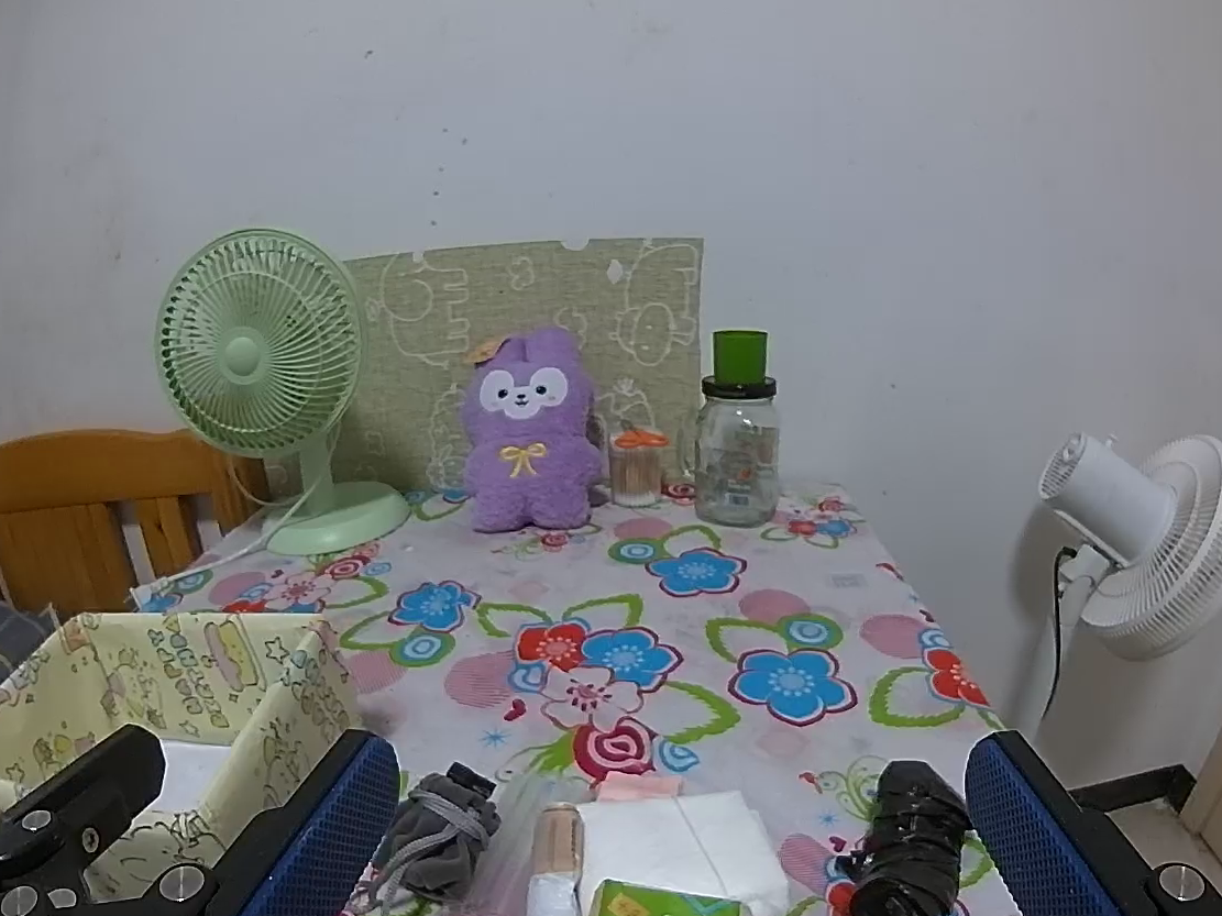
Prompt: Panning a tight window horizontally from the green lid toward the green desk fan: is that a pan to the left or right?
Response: left

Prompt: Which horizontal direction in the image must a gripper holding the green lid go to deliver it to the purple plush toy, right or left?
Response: left

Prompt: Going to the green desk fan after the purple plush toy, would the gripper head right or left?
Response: left

